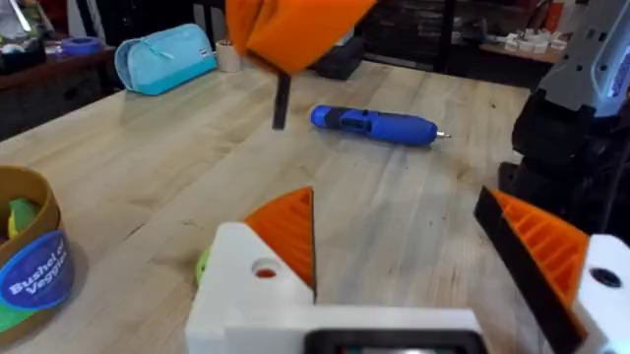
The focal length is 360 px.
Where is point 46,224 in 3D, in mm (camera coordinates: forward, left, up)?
(276, 204, -34)

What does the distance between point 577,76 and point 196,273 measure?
16.33 inches

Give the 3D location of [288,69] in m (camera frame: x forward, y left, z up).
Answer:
(0.114, 0.007, 0.036)

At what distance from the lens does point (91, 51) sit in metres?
1.392

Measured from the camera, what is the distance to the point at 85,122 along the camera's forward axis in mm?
598

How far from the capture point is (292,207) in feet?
0.472

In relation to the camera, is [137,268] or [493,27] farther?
[493,27]

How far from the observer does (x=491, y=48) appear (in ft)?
5.232

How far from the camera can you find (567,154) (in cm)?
36.1

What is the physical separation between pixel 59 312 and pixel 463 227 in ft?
1.379

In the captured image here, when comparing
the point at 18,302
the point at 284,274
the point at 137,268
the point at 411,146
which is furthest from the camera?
the point at 411,146

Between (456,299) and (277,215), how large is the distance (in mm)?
275

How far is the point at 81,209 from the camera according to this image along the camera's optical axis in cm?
42.2

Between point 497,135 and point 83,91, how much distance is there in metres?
2.512

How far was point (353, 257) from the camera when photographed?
0.381m

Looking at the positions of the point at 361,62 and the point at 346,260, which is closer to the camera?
the point at 346,260

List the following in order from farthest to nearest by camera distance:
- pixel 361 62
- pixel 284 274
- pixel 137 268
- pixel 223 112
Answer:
1. pixel 361 62
2. pixel 223 112
3. pixel 137 268
4. pixel 284 274

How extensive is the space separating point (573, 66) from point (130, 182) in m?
0.518

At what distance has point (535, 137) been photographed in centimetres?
37.9

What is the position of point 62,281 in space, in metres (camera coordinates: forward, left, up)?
(0.305, 0.212, -0.086)

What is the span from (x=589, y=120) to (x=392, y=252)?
0.229 m

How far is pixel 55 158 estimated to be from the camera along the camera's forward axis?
1.663 ft
